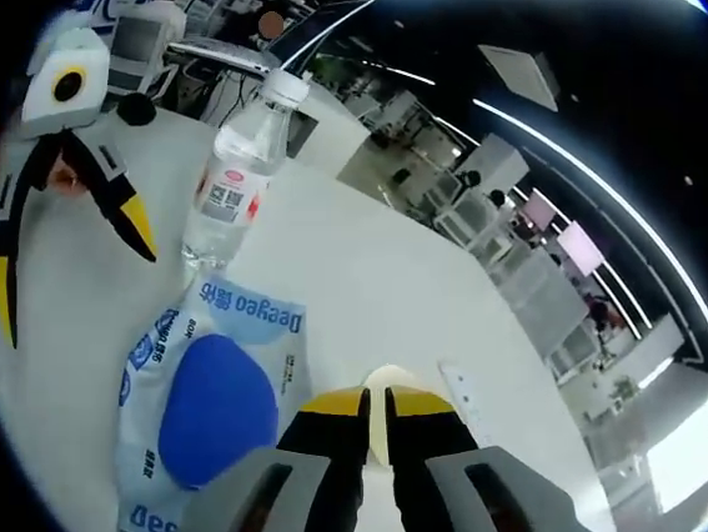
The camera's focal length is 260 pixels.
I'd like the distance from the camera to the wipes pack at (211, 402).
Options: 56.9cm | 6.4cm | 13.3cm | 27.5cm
13.3cm
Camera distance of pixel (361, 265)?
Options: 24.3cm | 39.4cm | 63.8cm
39.4cm
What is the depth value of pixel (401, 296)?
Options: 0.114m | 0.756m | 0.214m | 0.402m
0.402m
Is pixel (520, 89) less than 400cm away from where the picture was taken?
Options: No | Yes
Yes
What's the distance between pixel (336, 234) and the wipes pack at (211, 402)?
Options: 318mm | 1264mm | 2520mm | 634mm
318mm
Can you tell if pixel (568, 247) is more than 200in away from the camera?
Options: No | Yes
No
